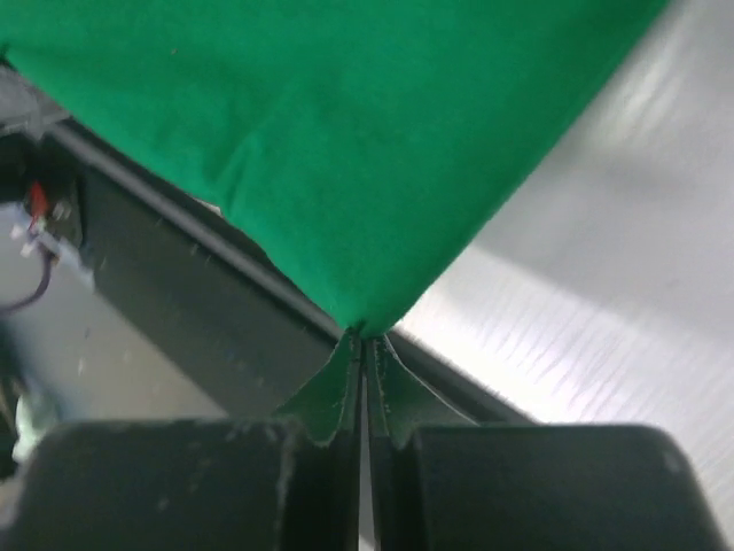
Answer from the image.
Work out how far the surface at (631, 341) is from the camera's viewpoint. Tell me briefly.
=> Around 16.6 cm.
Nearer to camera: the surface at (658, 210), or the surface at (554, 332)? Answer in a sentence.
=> The surface at (658, 210) is closer.
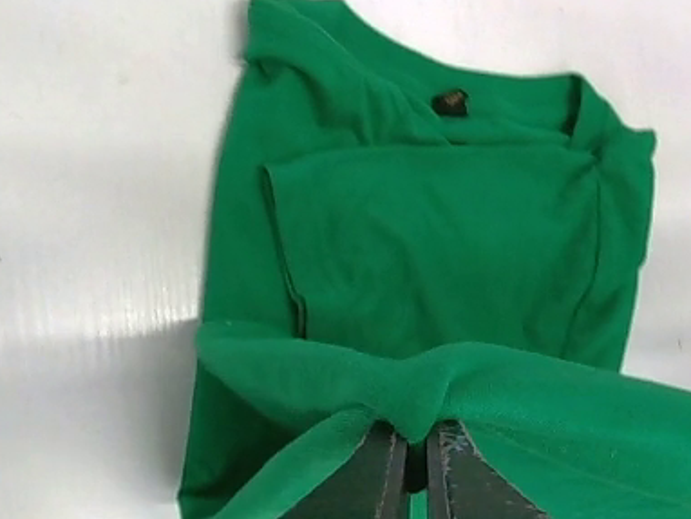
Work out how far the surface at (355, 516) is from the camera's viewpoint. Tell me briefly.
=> Around 8.2 cm.
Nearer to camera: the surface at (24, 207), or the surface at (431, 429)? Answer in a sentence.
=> The surface at (431, 429) is closer.
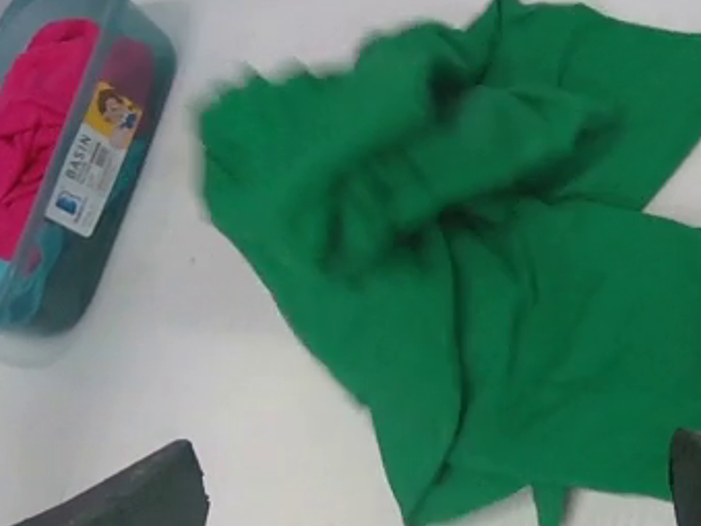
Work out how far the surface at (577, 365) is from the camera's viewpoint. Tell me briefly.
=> Around 39.0 cm.
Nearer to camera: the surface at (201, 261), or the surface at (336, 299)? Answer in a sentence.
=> The surface at (336, 299) is closer.
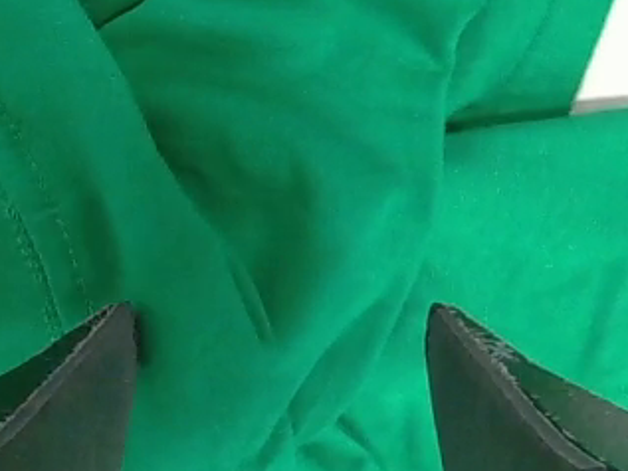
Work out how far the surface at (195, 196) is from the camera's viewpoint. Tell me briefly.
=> Around 17.7 cm.
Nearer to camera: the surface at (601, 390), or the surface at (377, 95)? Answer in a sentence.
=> The surface at (377, 95) is closer.
